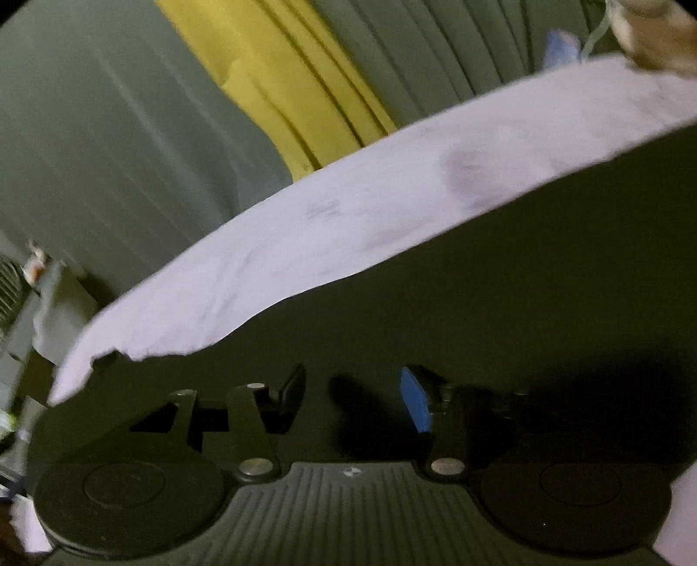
Between the surface at (182, 231) and the yellow strip seen at (283, 87), the lens is nearest to the yellow strip seen at (283, 87).
From the lens, the surface at (160, 233) is about 45 in away.
Of the two, the surface at (144, 226) and the surface at (122, 62), the one nearest the camera is the surface at (122, 62).
The distance from the surface at (384, 126) to the yellow strip seen at (283, 87) is 13 in.
Measured from the camera, the surface at (384, 74) is 31 in away.
The actual distance between the surface at (160, 233) and the surface at (384, 74) is close to 40 in.
The distance from the camera to the surface at (139, 91) is 28 in.
